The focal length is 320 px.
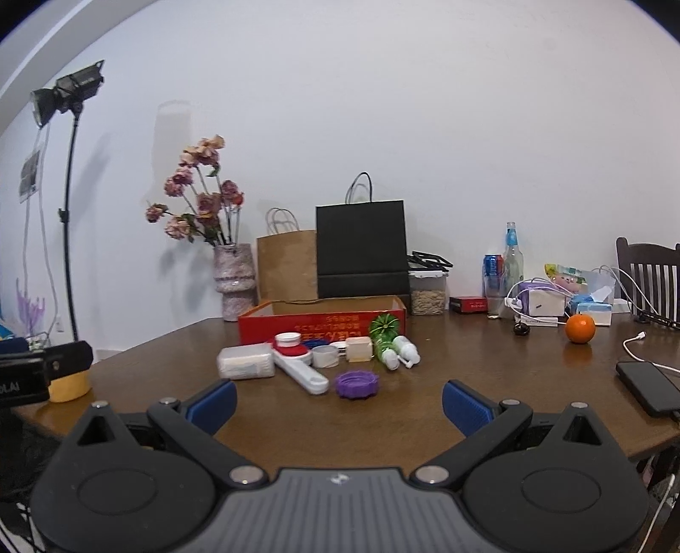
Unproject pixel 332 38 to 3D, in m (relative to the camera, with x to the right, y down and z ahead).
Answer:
(-0.033, -0.977, 0.843)

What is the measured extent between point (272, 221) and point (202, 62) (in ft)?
2.678

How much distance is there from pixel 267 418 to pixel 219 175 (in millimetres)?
948

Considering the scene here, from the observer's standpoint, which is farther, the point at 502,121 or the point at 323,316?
the point at 502,121

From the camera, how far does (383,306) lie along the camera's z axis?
79.7 centimetres

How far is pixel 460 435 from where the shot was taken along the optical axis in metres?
0.273

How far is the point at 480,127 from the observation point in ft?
2.730

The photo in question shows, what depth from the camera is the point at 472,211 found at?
0.888 metres

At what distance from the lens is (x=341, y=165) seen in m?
0.926

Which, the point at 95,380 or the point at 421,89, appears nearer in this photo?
the point at 95,380

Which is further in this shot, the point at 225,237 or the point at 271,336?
the point at 225,237

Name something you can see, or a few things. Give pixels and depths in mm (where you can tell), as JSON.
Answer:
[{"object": "clear case", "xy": [247, 362]}, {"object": "red box", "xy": [321, 319], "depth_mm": 582}, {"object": "purple lid", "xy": [356, 385], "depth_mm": 371}, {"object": "white scoop", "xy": [302, 377], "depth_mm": 417}]

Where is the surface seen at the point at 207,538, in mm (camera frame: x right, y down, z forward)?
(-21, 36, 36)

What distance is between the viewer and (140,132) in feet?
3.313

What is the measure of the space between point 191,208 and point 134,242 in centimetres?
33.6

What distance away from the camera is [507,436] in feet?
0.221

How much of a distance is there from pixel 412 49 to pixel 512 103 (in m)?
0.390

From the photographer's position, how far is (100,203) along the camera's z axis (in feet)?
3.586
